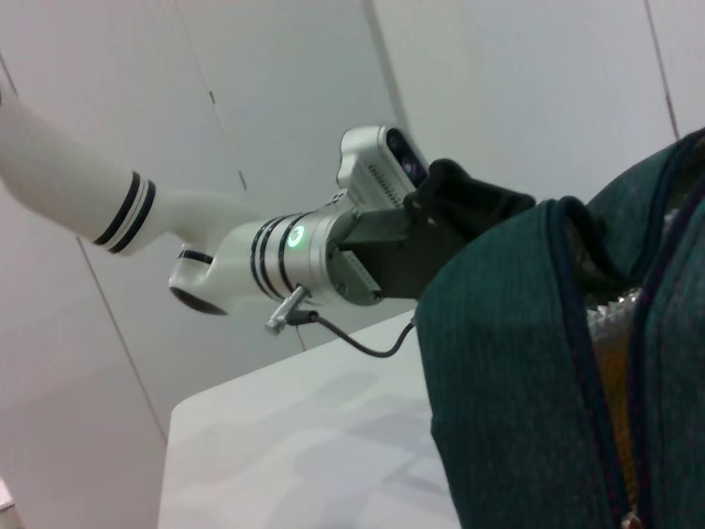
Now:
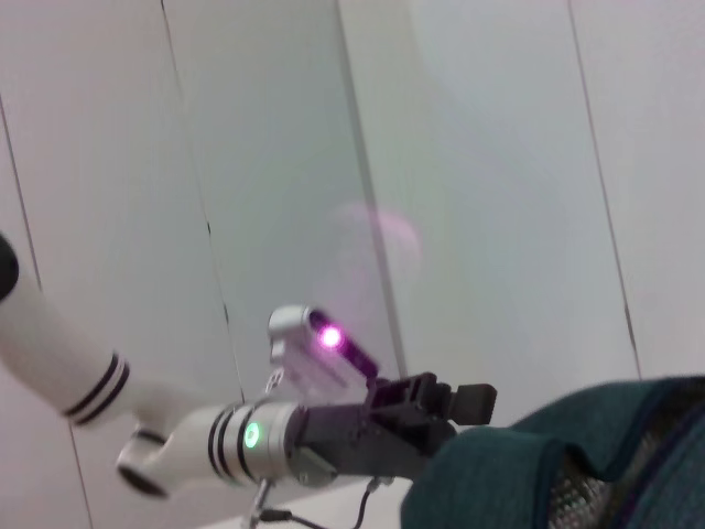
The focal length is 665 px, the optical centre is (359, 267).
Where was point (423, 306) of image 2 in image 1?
[442, 137]
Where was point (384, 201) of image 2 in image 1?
[389, 26]
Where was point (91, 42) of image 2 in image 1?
out of view
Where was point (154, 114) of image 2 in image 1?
out of view
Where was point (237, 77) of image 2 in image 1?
out of view
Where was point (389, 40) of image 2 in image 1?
out of view
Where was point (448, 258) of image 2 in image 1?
[464, 76]
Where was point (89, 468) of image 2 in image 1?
[134, 340]
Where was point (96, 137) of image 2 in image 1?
out of view
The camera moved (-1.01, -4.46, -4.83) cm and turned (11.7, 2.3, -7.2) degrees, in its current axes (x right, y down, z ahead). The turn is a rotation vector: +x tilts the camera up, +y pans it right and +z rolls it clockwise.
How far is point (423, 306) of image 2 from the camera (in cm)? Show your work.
Match in image 1: (442, 137)
Lens distortion: small
With the camera's turn undone = (442, 137) rotated by (-11.7, -2.3, 7.2) degrees = (421, 284)
Disparity in y = 284 − 306 = -22 px
Pixels from centre = 284 − 267 = 17 px
Depth = (focal length × move down − pixels from centre × move ahead) ÷ disparity = (665 × (-4.46) − 17 × (-4.83)) ÷ (-22) = (-2965.9 − (-82.11)) ÷ (-22) = -2883.79 ÷ (-22) = 131.1 cm
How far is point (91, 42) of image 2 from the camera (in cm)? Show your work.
Match in image 1: out of view, so can't triangulate
Depth by eye ≈ 142.5 cm
